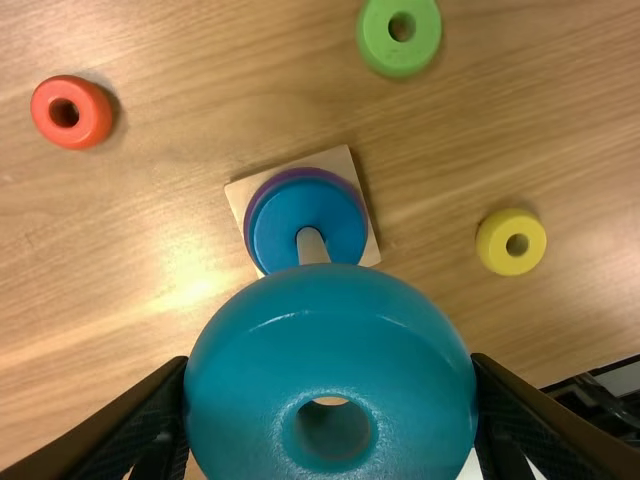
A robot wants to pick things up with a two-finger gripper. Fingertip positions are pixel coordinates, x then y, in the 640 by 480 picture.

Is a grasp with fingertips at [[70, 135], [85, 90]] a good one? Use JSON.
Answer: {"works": false, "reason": "too_narrow"}

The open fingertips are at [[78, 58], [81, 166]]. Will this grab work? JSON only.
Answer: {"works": true}

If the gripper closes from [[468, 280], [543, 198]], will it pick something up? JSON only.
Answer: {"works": true}

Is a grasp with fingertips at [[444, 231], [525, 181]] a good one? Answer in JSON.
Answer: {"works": false, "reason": "slips"}

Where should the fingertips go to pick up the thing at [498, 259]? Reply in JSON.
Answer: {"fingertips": [[482, 280], [528, 196]]}

